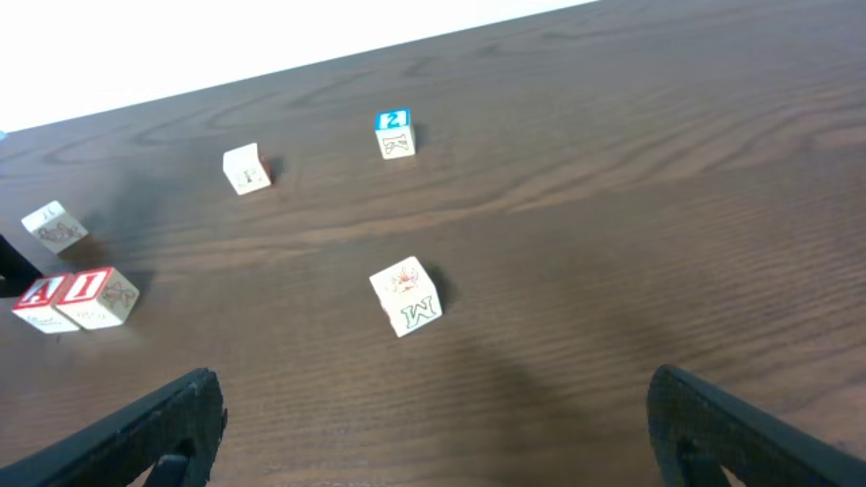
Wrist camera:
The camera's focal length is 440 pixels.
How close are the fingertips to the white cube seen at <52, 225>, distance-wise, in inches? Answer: It's 16.6 inches.
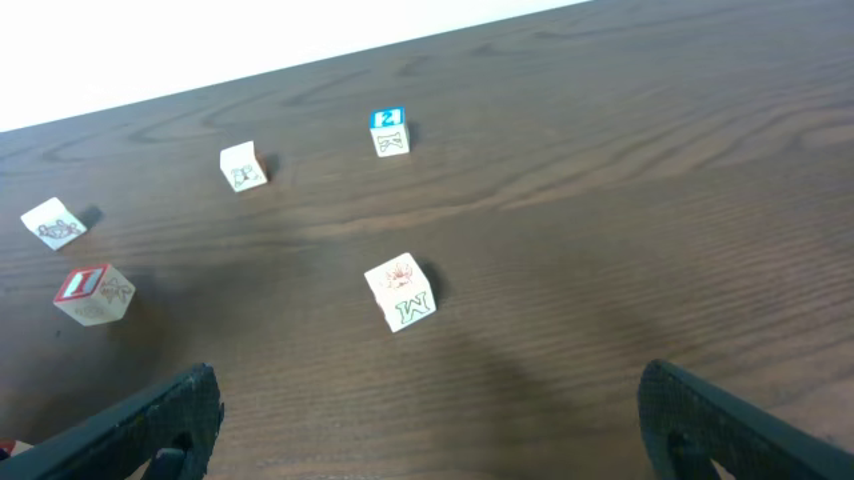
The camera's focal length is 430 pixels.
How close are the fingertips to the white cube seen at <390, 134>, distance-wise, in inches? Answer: It's 12.1 inches.
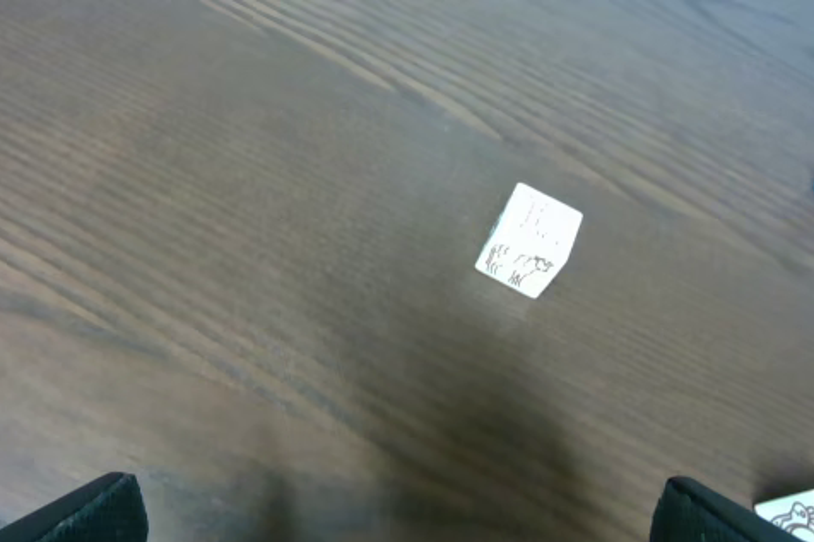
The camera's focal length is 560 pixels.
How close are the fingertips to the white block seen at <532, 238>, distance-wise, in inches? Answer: It's 5.8 inches.
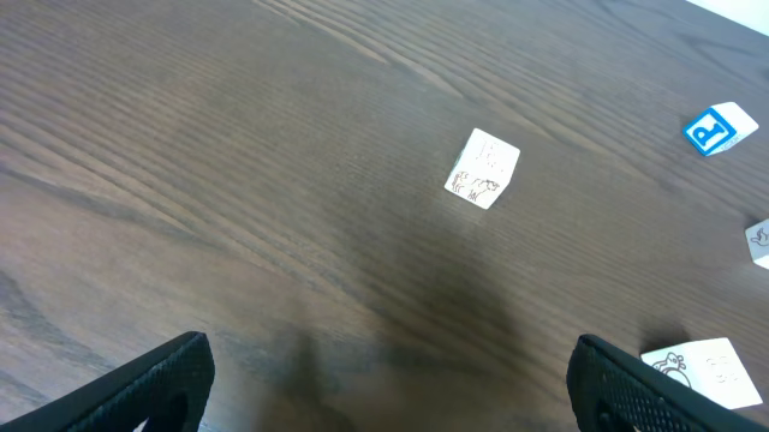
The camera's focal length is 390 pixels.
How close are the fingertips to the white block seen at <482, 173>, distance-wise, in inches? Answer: It's 5.7 inches.
